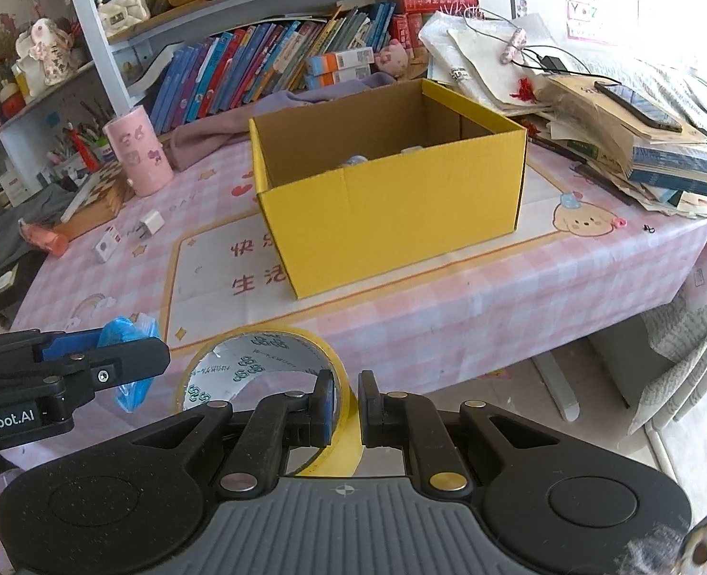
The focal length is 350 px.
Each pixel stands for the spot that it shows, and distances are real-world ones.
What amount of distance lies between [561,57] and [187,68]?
805 mm

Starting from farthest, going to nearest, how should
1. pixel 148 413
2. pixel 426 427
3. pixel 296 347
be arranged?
pixel 148 413
pixel 296 347
pixel 426 427

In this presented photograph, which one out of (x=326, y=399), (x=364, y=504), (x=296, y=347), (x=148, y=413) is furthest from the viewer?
(x=148, y=413)

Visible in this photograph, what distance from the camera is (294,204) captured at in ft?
0.849

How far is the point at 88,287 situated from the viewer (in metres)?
0.411

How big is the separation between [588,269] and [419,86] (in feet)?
1.021

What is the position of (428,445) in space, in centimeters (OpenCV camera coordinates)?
(1.6, 3.3, 6.7)

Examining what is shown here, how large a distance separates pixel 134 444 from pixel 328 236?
24.2 centimetres

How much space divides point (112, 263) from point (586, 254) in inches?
24.05

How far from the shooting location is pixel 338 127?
43.1 cm

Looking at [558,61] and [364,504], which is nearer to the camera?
[364,504]

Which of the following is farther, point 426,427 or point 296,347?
point 296,347

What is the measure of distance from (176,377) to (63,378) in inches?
8.76

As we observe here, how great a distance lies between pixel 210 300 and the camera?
0.349 m

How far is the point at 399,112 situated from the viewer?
1.429 ft

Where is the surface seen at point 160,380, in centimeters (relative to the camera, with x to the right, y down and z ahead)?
(-18.2, 8.8, 29.3)

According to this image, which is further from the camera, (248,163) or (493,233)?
(248,163)

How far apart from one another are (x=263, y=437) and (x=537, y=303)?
13.25 inches

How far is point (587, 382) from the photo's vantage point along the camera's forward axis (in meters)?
0.918

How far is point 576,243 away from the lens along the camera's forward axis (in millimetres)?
328

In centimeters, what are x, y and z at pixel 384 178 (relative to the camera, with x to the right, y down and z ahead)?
(2.4, -8.4, 26.4)

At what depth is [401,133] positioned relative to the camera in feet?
1.502

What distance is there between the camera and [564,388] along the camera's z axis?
911 millimetres
